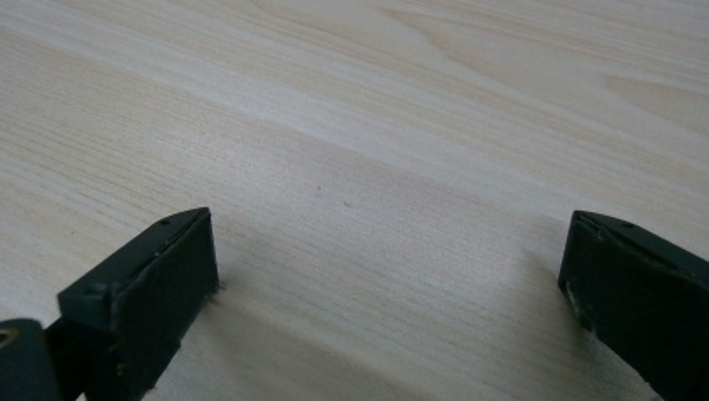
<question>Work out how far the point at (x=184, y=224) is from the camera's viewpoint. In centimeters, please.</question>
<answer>7.5 cm</answer>
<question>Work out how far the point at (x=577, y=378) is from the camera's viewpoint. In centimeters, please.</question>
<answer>9.1 cm</answer>
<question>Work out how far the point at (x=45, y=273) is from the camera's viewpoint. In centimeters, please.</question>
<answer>10.3 cm</answer>
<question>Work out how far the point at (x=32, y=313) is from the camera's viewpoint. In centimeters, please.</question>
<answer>9.9 cm</answer>
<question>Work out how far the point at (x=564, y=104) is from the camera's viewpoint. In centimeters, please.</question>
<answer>13.2 cm</answer>
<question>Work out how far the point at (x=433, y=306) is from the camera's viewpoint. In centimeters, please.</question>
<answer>10.0 cm</answer>
